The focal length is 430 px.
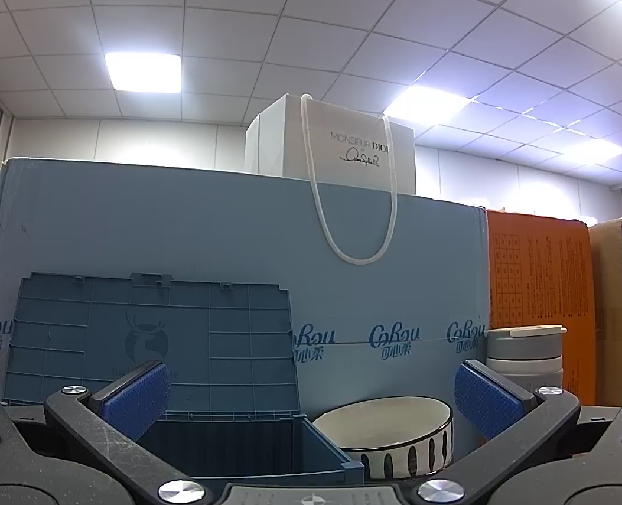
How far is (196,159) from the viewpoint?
156.01 inches

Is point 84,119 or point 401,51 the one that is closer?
point 401,51

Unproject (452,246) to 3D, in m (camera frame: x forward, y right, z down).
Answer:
(0.424, 0.140, -0.006)

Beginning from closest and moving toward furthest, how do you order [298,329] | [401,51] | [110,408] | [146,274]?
[110,408]
[146,274]
[298,329]
[401,51]

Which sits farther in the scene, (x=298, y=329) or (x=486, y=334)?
(x=486, y=334)

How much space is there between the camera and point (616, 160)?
14.204 ft

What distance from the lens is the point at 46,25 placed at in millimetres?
2273

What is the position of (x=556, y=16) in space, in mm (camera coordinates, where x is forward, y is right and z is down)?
(2158, 1528, -1476)

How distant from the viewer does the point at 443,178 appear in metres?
4.515

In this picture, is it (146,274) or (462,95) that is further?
(462,95)

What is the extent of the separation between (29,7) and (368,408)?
3.002 meters

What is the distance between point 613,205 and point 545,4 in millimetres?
4322

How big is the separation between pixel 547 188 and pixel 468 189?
1.251 metres

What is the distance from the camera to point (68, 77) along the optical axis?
299.2cm

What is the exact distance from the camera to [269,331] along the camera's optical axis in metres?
0.305

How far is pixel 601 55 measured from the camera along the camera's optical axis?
2452 mm

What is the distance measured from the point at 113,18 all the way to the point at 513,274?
284.2cm

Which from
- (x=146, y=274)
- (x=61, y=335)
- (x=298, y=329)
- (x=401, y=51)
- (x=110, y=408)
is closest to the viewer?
(x=110, y=408)

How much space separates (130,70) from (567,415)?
3553 millimetres

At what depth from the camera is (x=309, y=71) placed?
10.337ft

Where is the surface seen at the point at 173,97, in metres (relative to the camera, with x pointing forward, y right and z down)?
(3.506, -1.173, -1.331)

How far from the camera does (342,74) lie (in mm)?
3191

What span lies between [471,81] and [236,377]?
11.362 feet
